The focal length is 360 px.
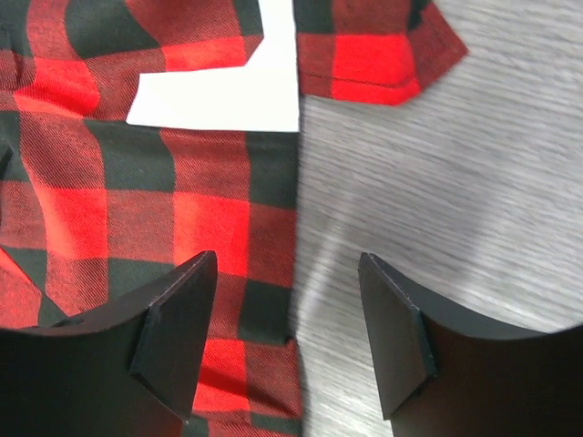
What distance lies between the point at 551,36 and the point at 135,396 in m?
0.17

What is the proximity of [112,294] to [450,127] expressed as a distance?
17.7 centimetres

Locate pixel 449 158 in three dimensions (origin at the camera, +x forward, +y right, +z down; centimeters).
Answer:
(14.1, 6.2, -2.4)

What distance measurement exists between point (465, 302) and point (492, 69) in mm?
92

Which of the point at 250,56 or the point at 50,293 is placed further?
the point at 50,293

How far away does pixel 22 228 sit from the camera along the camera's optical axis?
19.1 cm

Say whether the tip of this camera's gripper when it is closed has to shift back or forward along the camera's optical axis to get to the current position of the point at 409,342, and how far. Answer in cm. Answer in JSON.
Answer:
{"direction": "back", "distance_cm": 6.4}

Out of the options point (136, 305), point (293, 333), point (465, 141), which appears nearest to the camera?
point (136, 305)

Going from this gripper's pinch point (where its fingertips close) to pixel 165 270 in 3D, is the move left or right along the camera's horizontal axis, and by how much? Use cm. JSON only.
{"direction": "left", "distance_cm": 6.0}

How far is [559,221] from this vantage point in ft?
0.44

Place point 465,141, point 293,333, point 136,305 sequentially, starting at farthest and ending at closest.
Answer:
point 293,333 > point 465,141 > point 136,305

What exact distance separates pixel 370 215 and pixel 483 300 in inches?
2.24

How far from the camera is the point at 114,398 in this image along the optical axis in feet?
0.22

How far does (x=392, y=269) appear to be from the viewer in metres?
0.12

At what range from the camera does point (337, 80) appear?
0.459ft

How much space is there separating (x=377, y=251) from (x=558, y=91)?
0.09m

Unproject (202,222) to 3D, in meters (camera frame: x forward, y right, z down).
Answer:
(0.166, -0.042, 0.002)

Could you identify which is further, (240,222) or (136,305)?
(240,222)

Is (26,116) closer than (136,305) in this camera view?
No

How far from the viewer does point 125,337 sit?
0.07 metres

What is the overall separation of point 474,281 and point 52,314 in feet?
0.69

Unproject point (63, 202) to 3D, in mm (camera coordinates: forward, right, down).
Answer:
(177, -115, -8)

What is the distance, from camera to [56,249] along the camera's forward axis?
0.18m

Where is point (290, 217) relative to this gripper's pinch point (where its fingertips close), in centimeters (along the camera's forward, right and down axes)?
(0.8, 0.2, -1.8)

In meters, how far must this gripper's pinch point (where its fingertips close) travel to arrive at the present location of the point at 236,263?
0.03

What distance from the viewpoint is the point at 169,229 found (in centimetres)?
17.1

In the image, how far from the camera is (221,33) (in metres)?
0.15
